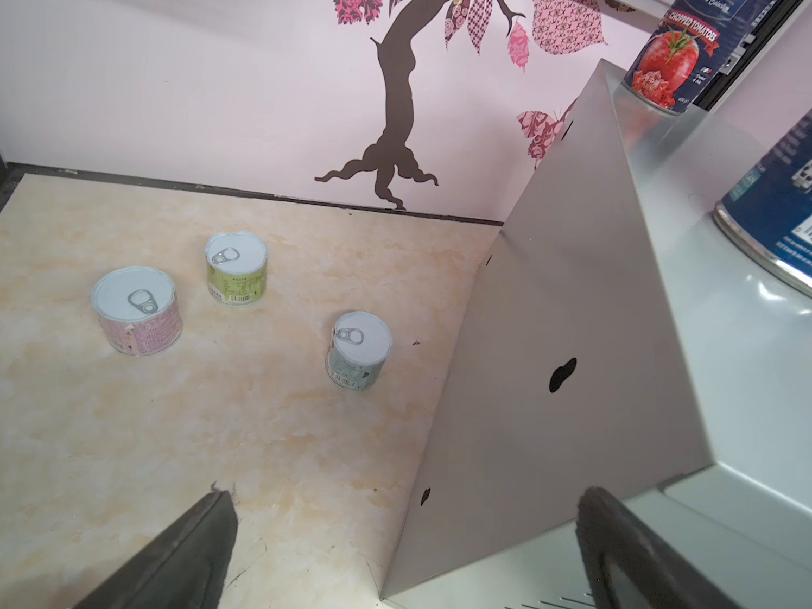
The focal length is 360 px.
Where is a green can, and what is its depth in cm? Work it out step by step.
Pixel: (235, 251)
Opposite edges: (208, 271), (265, 265)
Apparent size = sqrt((265 - 208)^2 + (271 - 265)^2) = 57 px
Physical size ≈ 6.8 cm
Distance = focal length * physical size / apparent size = 360 * 6.8 / 57 = 42.9 cm
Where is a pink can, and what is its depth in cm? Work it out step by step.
Pixel: (134, 295)
Opposite edges: (127, 268), (147, 354)
Apparent size = sqrt((147 - 127)^2 + (354 - 268)^2) = 88 px
Physical size ≈ 9.2 cm
Distance = focal length * physical size / apparent size = 360 * 9.2 / 88 = 37.6 cm
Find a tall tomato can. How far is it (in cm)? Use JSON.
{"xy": [706, 23], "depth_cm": 33.3}
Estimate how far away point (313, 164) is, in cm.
66.6
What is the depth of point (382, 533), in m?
0.38
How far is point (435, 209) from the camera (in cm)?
81.7
